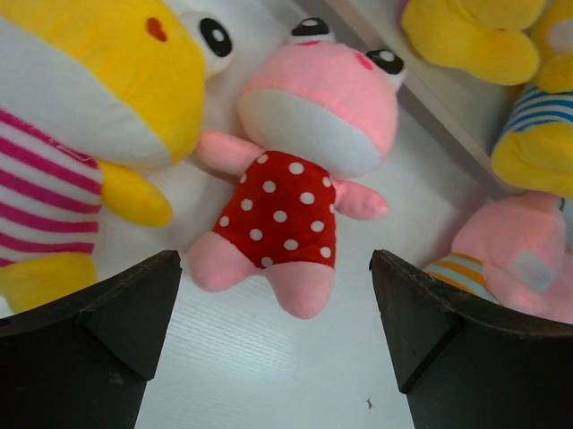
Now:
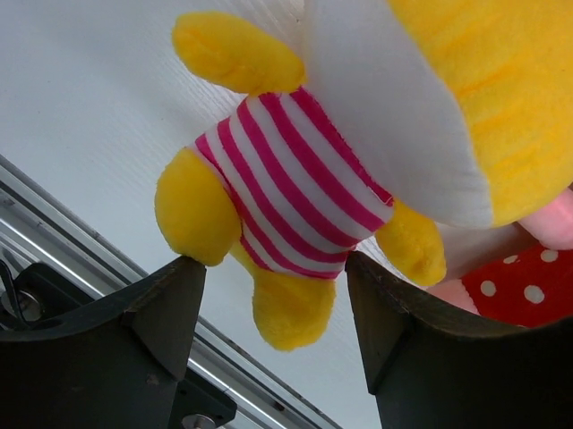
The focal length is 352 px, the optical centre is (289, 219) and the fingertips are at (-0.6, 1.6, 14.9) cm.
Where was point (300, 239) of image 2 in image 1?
[37, 218]
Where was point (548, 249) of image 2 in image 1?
[242, 176]
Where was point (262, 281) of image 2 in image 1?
[11, 277]
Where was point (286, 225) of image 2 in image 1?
[16, 210]
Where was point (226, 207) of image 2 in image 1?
out of view
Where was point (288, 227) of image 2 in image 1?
[19, 211]
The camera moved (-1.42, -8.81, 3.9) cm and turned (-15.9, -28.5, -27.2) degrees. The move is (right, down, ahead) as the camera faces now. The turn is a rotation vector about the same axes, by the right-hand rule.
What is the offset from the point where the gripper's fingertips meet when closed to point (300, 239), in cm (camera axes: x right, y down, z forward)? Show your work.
In image 1: (37, 218)
Lens distortion: small
With the camera's turn undone = (37, 218) rotated by (15.9, 28.5, 27.2) degrees = (277, 63)
Shift in y = 63 - 239 = -176 px
Pixels from centre = 63 - 219 = -156 px
Depth = (focal length * move down - pixels from centre * move ahead) / shift = (352 * (-8.81) - (-156) * 3.9) / (-176) = (-3101.12 - (-608.4)) / (-176) = -2492.72 / (-176) = 14.2 cm
Right of the camera = (x - centre x) * depth / focal length = (300 - 289) * 14.2 / 352 = 0.4 cm
Down from the camera = (y - centre y) * depth / focal length = (239 - 219) * 14.2 / 352 = 0.8 cm
Offset = (right, down, depth) - fingertips = (0.4, 0.8, 14.2) - (-0.6, 1.6, 14.9) = (1.0, -0.8, -0.7) cm
Would closing now pinch that exact spot? maybe
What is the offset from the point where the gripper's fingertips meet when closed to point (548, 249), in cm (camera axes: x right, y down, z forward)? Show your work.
In image 1: (242, 176)
Lens distortion: small
With the camera's turn undone = (242, 176) rotated by (15.9, 28.5, 27.2) degrees = (478, 91)
Shift in y = 91 - 249 = -158 px
Pixels from centre = 91 - 219 = -128 px
Depth = (focal length * move down - pixels from centre * move ahead) / shift = (352 * (-8.81) - (-128) * 3.9) / (-158) = (-3101.12 - (-499.2)) / (-158) = -2601.92 / (-158) = 16.5 cm
Right of the camera: about 12.4 cm
Down from the camera: about 1.5 cm
Offset = (right, down, depth) - fingertips = (12.4, 1.5, 16.5) - (-0.6, 1.6, 14.9) = (13.0, -0.1, 1.6) cm
Would closing now pinch that exact spot? no
